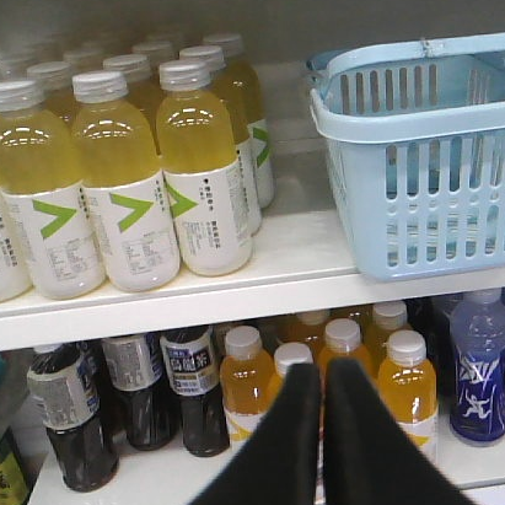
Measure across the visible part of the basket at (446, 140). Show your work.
Real size ≈ 19.2 cm
Edges: (435, 39), (461, 271)
Apparent size = √((461 - 435)² + (271 - 39)²) = 233 px
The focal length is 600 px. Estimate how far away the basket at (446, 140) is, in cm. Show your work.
Depth = focal length × real size / apparent size = 600 × 19.2 / 233 = 49.4 cm
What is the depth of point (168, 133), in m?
0.494
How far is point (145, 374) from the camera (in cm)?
72.2
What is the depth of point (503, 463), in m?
0.713
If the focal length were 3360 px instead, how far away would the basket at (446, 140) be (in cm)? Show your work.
Depth = focal length × real size / apparent size = 3360 × 19.2 / 233 = 276.9 cm
